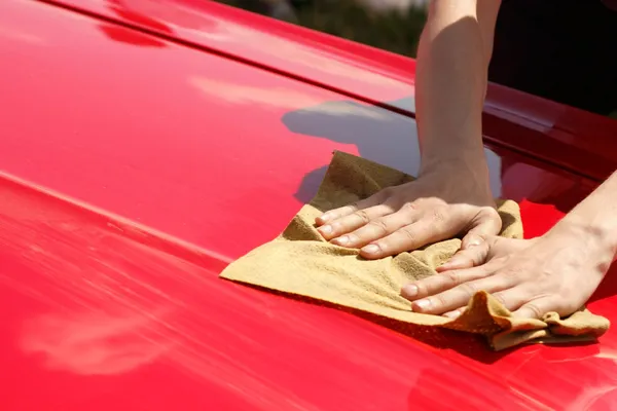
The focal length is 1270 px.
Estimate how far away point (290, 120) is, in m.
1.410
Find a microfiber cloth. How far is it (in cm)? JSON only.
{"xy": [388, 274], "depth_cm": 111.4}
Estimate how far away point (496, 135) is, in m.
1.496
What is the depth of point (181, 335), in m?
0.980
